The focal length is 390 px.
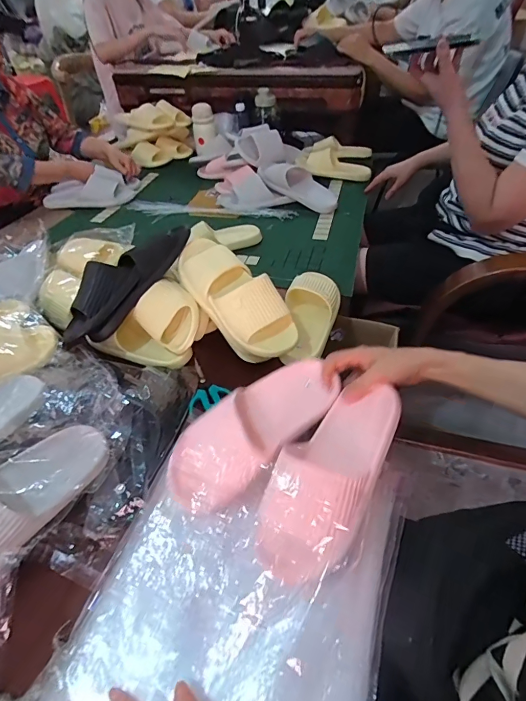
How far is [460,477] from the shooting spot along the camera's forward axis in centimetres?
114.0

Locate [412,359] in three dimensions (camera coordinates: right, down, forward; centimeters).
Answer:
(19.5, 1.1, 51.1)

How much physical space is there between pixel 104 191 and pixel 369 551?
1.340 m

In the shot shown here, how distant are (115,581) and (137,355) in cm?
39.1

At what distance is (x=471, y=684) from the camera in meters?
0.310

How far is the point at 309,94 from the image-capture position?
1446mm

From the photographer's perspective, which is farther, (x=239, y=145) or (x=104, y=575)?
(x=239, y=145)

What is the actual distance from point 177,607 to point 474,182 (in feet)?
3.229

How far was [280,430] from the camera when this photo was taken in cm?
51.1

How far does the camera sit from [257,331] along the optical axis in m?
0.670

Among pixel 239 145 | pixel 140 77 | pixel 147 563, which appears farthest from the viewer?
pixel 140 77

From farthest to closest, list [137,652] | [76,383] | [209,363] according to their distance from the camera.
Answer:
[209,363] > [76,383] > [137,652]

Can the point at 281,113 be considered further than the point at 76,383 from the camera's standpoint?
Yes

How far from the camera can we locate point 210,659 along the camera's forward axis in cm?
42.8

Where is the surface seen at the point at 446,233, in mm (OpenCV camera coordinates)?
(454, -291, 961)

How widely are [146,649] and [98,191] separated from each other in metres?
1.311

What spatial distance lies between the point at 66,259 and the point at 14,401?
41.5cm

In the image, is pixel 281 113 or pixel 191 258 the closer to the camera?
pixel 191 258

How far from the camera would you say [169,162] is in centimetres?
166.5

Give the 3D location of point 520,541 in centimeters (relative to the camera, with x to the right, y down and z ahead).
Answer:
(22.6, 16.7, 34.5)

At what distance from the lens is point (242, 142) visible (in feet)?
4.240

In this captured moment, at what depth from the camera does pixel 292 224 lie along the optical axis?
113.0 centimetres

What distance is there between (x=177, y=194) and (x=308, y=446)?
1258 mm
